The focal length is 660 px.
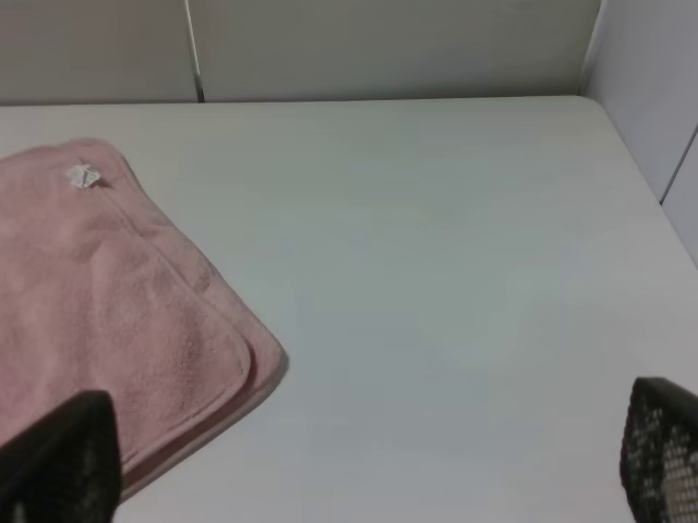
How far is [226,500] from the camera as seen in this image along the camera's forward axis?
1.265 feet

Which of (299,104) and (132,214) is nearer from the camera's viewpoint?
(132,214)

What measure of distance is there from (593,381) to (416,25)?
0.406 m

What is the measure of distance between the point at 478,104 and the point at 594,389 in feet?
1.168

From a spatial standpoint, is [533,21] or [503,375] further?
[533,21]

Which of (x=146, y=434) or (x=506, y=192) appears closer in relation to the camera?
(x=146, y=434)

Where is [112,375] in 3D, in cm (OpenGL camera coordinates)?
(-15.5, -7.3, -43.6)

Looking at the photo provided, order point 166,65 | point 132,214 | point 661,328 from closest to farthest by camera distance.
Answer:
1. point 661,328
2. point 132,214
3. point 166,65

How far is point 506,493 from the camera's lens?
15.43 inches

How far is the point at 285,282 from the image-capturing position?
50.7 centimetres

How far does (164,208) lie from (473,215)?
0.264 metres

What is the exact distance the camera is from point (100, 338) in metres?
0.458

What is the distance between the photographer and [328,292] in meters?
0.500

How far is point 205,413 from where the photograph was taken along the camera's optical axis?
41.2 centimetres

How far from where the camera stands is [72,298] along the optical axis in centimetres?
48.3

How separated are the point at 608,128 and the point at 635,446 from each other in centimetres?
61.6

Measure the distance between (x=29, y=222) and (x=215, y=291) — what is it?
0.176 meters

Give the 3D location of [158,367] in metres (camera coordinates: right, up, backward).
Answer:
(-0.125, -0.068, -0.433)

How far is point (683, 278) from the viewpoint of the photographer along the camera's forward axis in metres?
0.520

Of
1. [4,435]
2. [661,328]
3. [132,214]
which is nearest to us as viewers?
[4,435]

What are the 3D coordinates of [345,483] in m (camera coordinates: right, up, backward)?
(-0.004, -0.130, -0.394)

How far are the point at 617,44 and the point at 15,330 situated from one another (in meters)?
0.597

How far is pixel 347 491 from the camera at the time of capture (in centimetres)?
39.0
